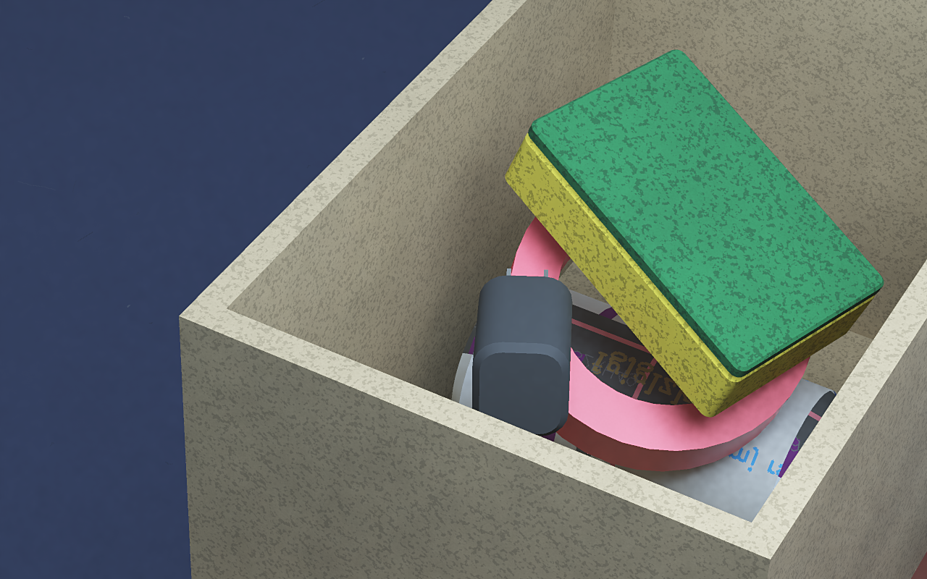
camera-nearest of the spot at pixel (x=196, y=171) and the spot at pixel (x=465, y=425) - the spot at pixel (x=465, y=425)
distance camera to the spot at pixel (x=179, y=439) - 200 cm
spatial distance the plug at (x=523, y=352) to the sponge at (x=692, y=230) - 8 cm
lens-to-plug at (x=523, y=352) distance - 83 cm
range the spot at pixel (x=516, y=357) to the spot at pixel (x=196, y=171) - 145 cm
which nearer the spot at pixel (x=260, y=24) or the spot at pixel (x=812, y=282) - the spot at pixel (x=812, y=282)
